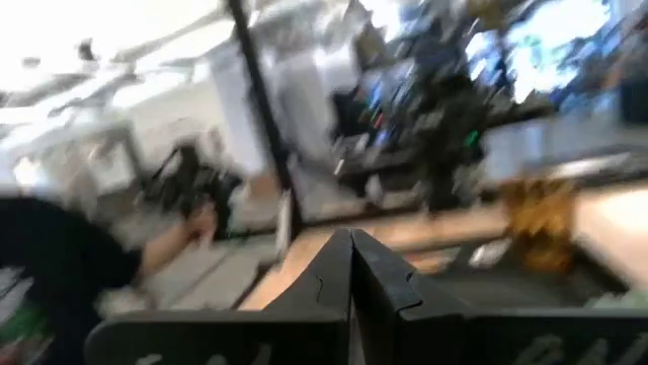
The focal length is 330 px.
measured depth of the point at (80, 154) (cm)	389
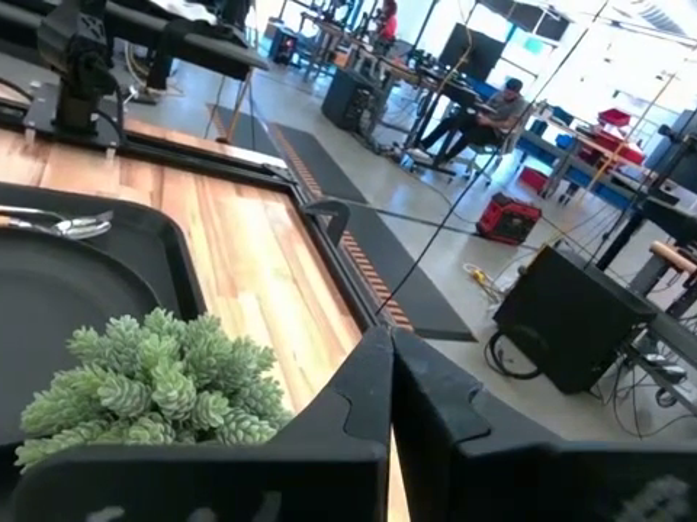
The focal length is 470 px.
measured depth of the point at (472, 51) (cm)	459
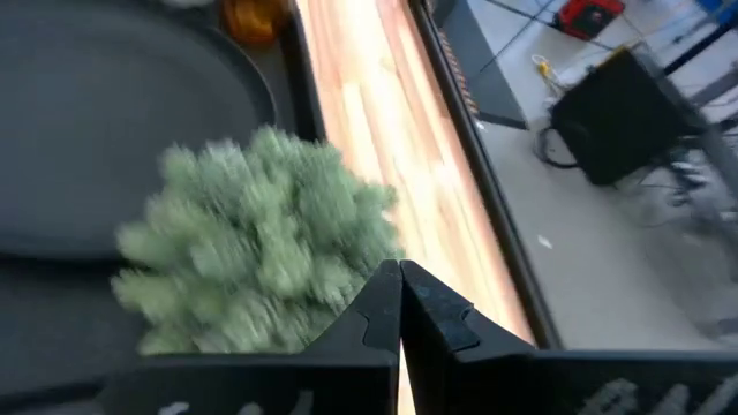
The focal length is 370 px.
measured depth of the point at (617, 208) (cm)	224
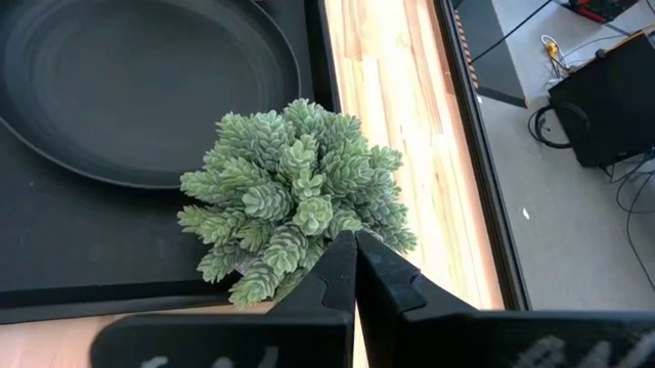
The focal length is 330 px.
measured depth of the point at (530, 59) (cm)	235
